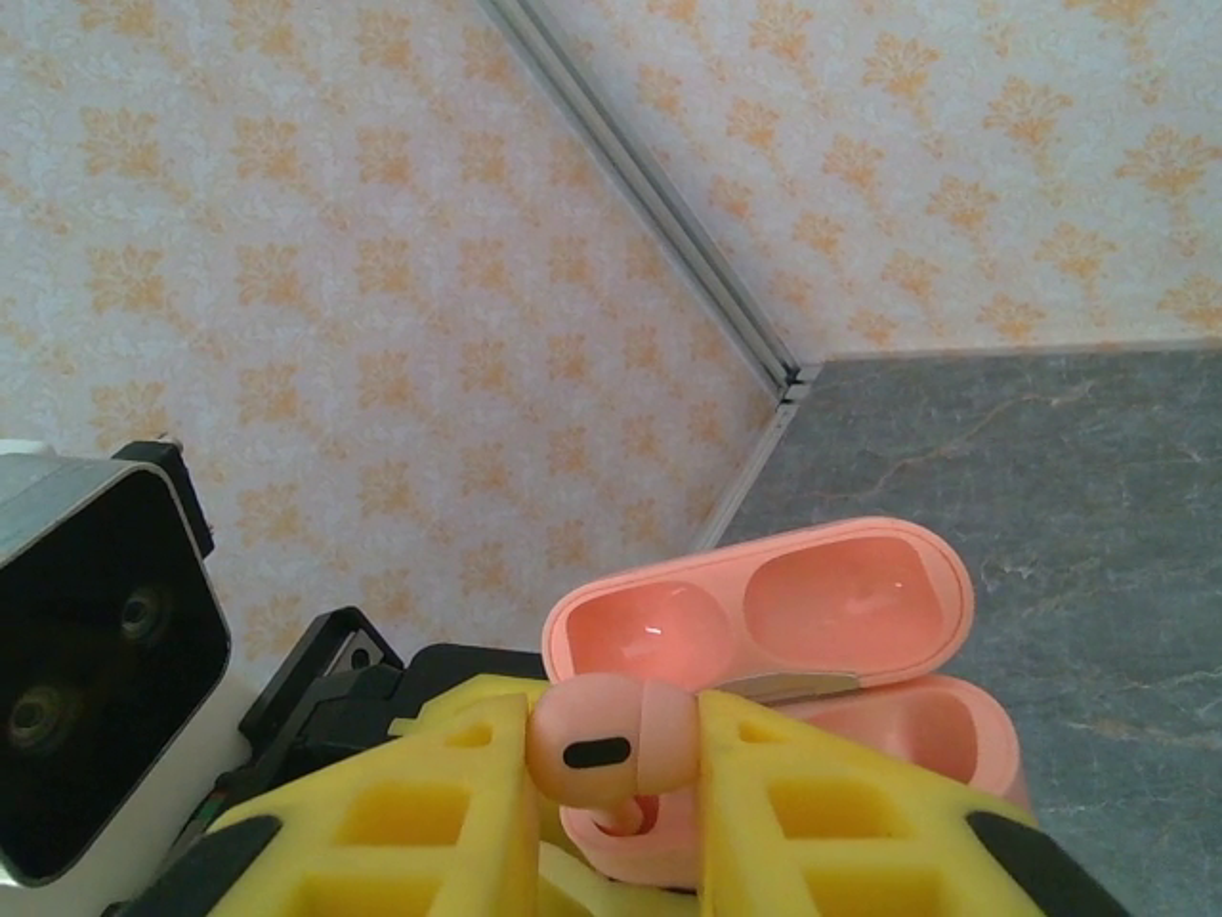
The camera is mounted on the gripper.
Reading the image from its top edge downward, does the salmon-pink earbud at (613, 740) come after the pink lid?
yes

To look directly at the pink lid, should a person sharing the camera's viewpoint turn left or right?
right

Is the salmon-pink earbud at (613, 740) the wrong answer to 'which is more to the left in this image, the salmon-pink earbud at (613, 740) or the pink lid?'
no

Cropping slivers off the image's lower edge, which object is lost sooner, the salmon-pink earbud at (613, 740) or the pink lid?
the salmon-pink earbud

